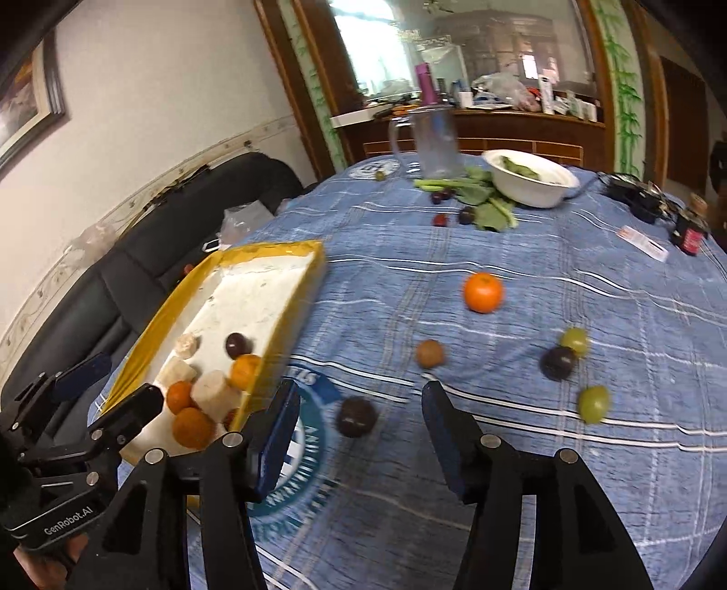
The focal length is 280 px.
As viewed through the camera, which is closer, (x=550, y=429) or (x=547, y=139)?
(x=550, y=429)

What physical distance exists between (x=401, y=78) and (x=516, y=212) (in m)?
1.205

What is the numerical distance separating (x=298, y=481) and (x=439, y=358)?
130mm

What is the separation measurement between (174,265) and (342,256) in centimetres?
87.3

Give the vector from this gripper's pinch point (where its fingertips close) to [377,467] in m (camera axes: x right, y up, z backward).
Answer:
(0.011, -0.060, -0.027)

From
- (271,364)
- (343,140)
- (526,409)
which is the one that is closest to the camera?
(526,409)

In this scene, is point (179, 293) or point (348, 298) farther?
point (179, 293)

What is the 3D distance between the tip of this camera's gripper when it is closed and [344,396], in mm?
75

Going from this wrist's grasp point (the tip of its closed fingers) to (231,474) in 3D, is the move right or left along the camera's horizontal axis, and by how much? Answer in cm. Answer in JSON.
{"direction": "left", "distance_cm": 3.5}

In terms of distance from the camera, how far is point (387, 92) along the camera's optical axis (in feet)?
3.554

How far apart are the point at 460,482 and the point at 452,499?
92mm

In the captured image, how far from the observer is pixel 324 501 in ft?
0.478

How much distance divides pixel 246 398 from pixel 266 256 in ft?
0.733

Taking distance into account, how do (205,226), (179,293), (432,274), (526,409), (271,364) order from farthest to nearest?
(205,226), (179,293), (432,274), (271,364), (526,409)

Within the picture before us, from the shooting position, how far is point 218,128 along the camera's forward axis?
109.1cm

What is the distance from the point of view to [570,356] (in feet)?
0.482

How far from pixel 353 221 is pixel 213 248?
0.789 meters

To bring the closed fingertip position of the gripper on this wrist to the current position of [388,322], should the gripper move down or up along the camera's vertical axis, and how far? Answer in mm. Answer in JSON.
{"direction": "up", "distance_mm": 29}

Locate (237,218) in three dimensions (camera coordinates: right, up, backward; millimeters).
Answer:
(-354, 277, -727)

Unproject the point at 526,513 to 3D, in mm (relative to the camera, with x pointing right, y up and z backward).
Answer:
(95, -114, -106)

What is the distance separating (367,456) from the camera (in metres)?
0.163

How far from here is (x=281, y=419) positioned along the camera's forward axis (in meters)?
0.087

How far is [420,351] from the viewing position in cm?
19.2

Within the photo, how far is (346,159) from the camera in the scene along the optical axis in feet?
4.300

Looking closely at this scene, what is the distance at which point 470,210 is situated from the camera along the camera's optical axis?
1.076 feet

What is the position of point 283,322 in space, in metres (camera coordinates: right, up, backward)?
(-0.064, -0.008, -0.230)

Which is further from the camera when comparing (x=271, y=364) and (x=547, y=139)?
(x=547, y=139)
